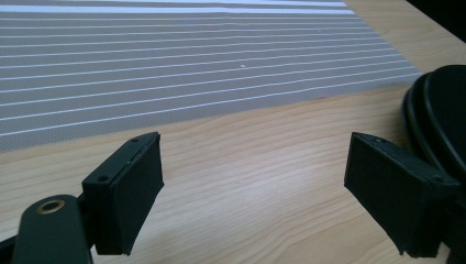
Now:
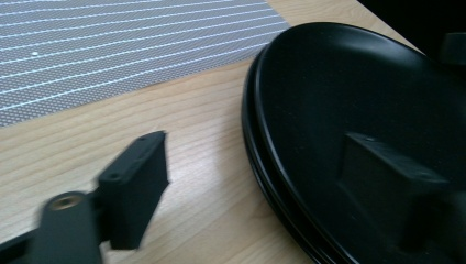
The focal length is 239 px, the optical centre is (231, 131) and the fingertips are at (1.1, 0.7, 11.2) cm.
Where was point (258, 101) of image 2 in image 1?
[433, 118]
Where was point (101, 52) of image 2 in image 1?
[281, 70]
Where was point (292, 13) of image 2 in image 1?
[411, 54]
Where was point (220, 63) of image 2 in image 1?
[363, 88]
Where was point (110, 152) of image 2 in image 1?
[301, 141]
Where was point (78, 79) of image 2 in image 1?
[271, 87]
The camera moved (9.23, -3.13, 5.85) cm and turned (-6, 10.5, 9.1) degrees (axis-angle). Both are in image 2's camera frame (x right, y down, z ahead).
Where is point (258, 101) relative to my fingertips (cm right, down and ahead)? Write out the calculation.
Same point in image 1: (433, 118)
Lens distortion: small
Without the rotation = (433, 118) rotated by (6, -10.5, -9.1) degrees = (364, 70)
Disparity in x = 364 - 258 = 106 px
Pixels from centre = 364 - 231 = 133 px
Depth = (focal length * move right - pixels from centre * move ahead) / disparity = (239 * 9.23 - 133 * 5.85) / 106 = (2205.97 - 778.05) / 106 = 1427.92 / 106 = 13.5 cm
Right of the camera = (x - centre x) * depth / focal length = (258 - 231) * 13.5 / 239 = 1.5 cm
Down from the camera = (y - centre y) * depth / focal length = (101 - 131) * 13.5 / 239 = -1.7 cm
Offset = (right, down, depth) - fingertips = (1.5, -1.7, 13.5) - (1.1, 0.7, 11.2) = (0.4, -2.4, 2.3) cm
Would closing now pinch that exact spot? no
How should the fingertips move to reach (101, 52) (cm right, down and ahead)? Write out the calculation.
Same point in image 1: (281, 70)
Lens distortion: small
Without the rotation = (281, 70) rotated by (6, -10.5, -9.1) degrees = (225, 40)
Disparity in x = 225 - 101 = 124 px
Pixels from centre = 225 - 231 = -6 px
Depth = (focal length * move right - pixels from centre * move ahead) / disparity = (239 * 9.23 - (-6) * 5.85) / 124 = (2205.97 - (-35.1)) / 124 = 2241.07 / 124 = 18.1 cm
Right of the camera ~ -10.0 cm
Down from the camera ~ -6.1 cm
Offset = (right, down, depth) - fingertips = (-10.0, -6.1, 18.1) - (1.1, 0.7, 11.2) = (-11.1, -6.8, 6.9) cm
Would closing now pinch that exact spot? no
